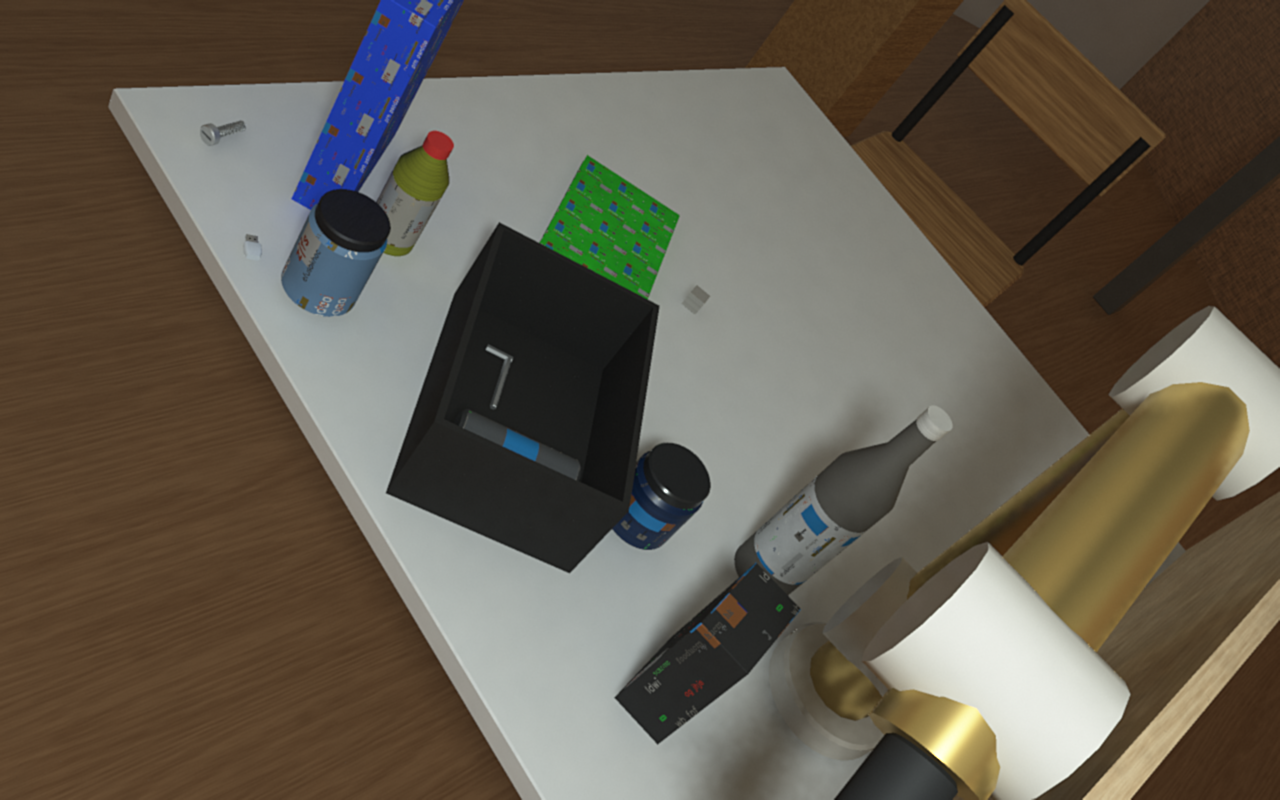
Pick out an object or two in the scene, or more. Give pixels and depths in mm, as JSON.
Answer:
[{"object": "jar", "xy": [663, 495], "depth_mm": 1201}, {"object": "bolt", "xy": [215, 132], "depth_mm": 1282}]

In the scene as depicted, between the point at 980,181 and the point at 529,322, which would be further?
the point at 980,181

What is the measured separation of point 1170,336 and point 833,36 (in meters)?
2.46

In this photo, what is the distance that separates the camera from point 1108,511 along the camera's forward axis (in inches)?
32.12

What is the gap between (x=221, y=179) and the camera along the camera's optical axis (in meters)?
1.27

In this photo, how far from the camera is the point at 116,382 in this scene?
181.6 cm

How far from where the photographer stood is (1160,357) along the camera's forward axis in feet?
3.20

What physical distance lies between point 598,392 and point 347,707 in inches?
25.91

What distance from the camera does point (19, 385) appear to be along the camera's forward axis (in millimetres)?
1731

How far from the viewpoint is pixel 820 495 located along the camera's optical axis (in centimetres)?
122.0

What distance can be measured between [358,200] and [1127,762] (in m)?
0.85

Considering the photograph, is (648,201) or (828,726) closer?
(828,726)

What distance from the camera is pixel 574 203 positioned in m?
1.55

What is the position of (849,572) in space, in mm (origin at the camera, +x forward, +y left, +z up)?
(1416, -247, -204)

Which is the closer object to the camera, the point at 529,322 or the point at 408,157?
the point at 408,157

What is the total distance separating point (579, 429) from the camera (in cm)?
132.2

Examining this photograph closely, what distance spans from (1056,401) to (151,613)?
4.573 ft

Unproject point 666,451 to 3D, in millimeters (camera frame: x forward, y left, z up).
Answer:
(1232, -27, -53)
